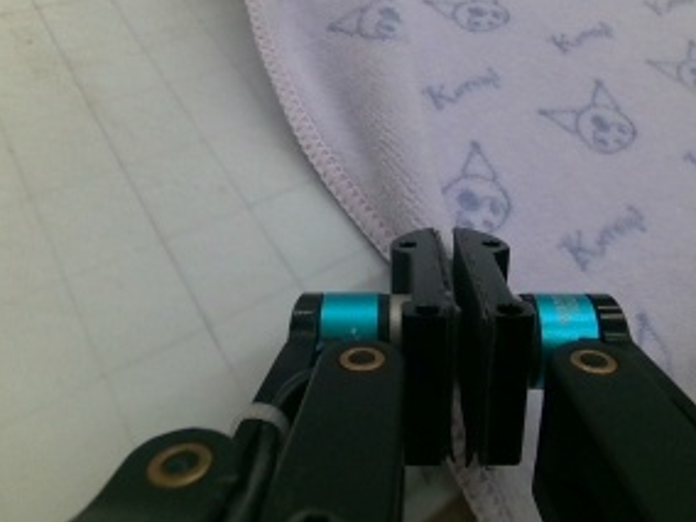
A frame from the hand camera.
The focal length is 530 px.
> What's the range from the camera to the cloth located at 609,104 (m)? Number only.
0.159
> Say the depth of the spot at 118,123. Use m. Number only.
0.139
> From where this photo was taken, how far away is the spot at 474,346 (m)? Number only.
0.080
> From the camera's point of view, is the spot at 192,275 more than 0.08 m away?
Yes.
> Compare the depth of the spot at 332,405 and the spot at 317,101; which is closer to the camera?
spot at 332,405
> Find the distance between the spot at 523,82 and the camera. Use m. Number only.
0.160
